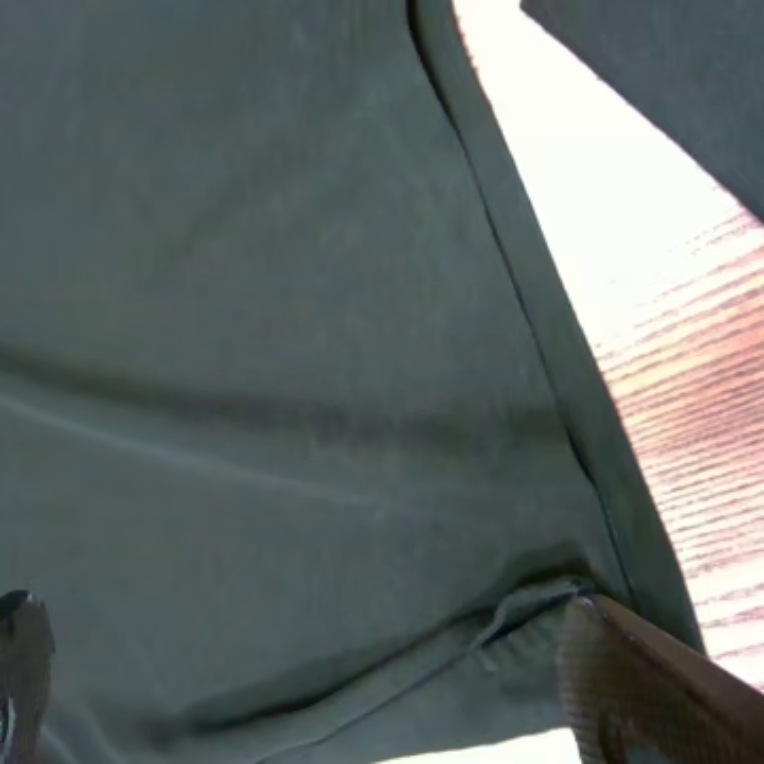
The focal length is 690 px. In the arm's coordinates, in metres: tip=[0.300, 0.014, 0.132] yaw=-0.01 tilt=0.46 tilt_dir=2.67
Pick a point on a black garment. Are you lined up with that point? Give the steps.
Black garment: pixel (136, 359)
Where the gripper would land: (484, 398)
Offset right in the picture ≈ -0.139 m
Offset up in the picture ≈ 0.000 m
Picture right, in the arm's axes = (cos(yaw), sin(yaw)) = (cos(-0.01), sin(-0.01)) = (1.000, -0.010)
Picture up, in the arm's axes = (-sin(yaw), cos(yaw)) = (0.010, 1.000)
Move = offset right * picture right + offset up * picture up = -0.139 * (1.000, -0.010) + 0.000 * (0.010, 1.000) = (-0.139, 0.001) m
Goal = tip + move = (0.300, 0.014) + (-0.139, 0.001) = (0.161, 0.015) m
Distance to move = sqrt((-0.139)^2 + 0.001^2) = 0.139 m
Lined up (within 0.02 m)? 0.139 >= 0.02, so no
